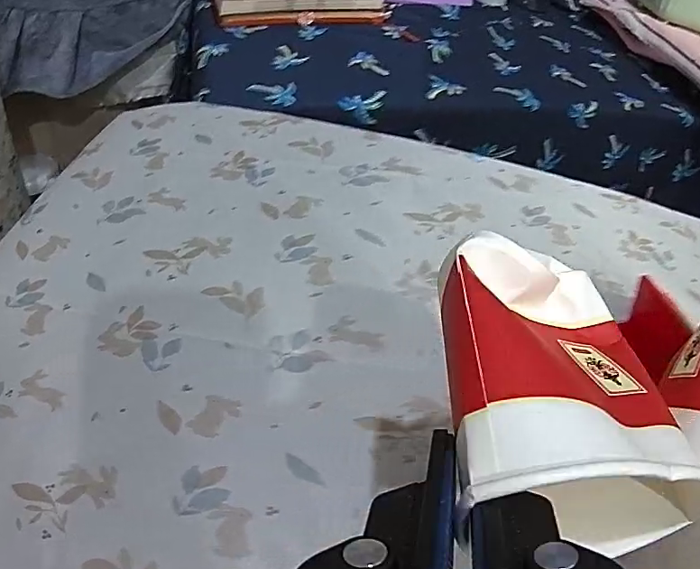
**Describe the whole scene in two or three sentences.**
A black gripper holds a crumpled red and white paper cup over a pale cloth printed with leaves and rabbits, with another red and white item at the right edge. Behind it is a dark blue cloth with a palm tree print, with a few things lying on it. Some grey fabric hangs at the upper left.

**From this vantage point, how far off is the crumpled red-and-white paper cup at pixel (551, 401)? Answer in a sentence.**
The range from the camera to the crumpled red-and-white paper cup at pixel (551, 401) is 10.8 cm.

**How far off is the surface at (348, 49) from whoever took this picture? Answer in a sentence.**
In this image, the depth of the surface at (348, 49) is roughly 59.6 cm.

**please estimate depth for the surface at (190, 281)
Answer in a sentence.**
The range from the camera to the surface at (190, 281) is 30.2 cm.

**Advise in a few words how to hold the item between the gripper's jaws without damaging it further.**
Grip lightly; it's thin and crushes easily.

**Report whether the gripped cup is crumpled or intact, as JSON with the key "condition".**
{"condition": "crumpled"}

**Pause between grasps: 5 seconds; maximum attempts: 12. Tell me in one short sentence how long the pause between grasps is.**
The pause between grasps is 5 seconds.

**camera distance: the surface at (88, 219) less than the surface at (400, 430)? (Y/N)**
N

